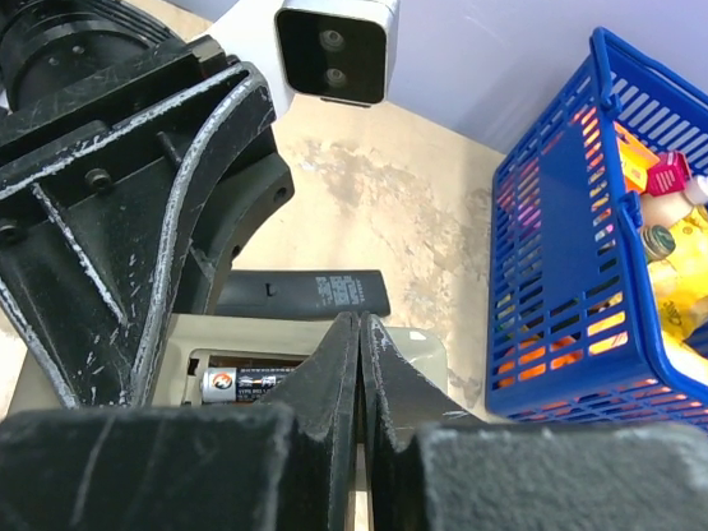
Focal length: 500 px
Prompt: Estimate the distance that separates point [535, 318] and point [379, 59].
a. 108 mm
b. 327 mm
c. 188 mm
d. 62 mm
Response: b.

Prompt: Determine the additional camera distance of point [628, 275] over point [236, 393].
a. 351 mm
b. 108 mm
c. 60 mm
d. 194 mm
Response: d.

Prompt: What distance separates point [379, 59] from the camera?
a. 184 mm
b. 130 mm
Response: a.

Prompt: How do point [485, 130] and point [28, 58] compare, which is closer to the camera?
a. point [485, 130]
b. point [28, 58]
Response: b.

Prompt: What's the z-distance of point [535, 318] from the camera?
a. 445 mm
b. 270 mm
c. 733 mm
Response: a.

